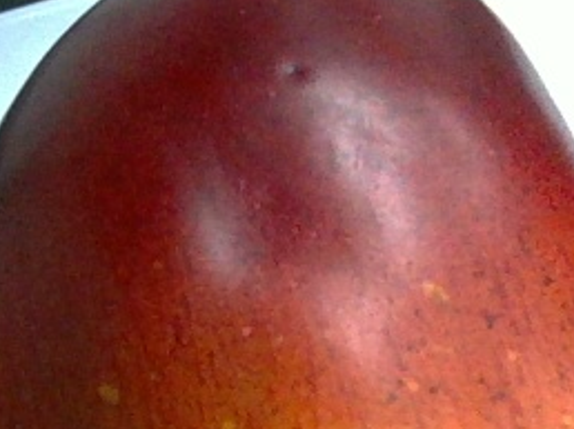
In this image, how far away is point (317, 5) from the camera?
3.06 inches

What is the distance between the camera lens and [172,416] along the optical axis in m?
0.060

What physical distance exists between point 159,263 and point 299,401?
0.014m

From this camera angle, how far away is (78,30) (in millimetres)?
87

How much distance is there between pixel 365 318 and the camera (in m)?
0.062

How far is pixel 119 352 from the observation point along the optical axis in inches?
2.47

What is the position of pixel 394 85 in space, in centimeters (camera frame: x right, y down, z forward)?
(0.8, -1.0, 7.3)

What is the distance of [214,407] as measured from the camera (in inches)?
2.38

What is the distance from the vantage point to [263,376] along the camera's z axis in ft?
0.200

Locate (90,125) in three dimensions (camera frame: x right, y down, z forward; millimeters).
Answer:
(-16, -7, 73)

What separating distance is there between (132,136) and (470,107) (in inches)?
1.06

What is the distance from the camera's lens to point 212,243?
0.213 feet

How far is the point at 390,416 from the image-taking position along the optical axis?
60 millimetres

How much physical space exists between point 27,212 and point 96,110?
0.010 m

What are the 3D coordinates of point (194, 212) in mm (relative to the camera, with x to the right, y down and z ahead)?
(-7, 0, 66)

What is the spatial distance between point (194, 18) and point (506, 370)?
0.039m
